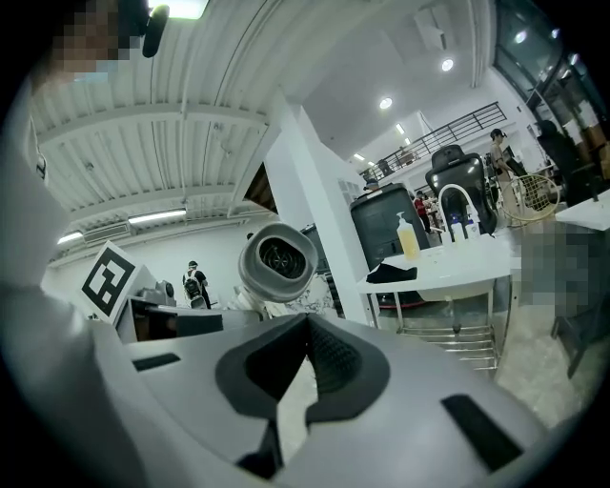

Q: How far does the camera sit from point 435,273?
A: About 0.49 meters.
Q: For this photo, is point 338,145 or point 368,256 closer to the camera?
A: Point 368,256 is nearer.
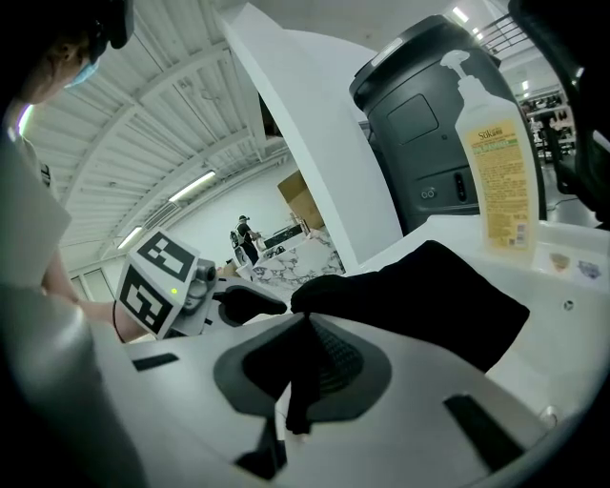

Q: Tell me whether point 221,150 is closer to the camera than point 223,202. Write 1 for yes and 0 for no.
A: 1
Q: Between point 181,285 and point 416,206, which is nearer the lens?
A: Looks like point 181,285.
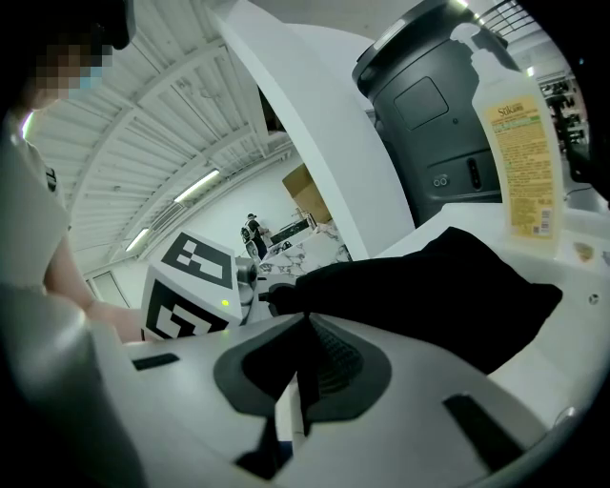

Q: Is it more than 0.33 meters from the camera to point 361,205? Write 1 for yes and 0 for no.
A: 1
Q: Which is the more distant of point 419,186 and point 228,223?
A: I think point 228,223.
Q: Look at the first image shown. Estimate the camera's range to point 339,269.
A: Around 1.12 meters.
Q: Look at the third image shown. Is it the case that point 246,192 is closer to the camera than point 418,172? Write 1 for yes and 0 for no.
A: 0
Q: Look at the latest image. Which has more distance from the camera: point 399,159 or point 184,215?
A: Point 184,215 is deeper.
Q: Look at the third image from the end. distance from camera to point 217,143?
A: It's about 1.68 meters away.
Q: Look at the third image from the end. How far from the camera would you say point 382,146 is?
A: 4.84 meters, roughly.
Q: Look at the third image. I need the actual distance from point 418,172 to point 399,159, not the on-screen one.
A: Just about 0.10 meters.
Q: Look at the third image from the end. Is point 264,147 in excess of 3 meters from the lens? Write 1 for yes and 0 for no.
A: 0
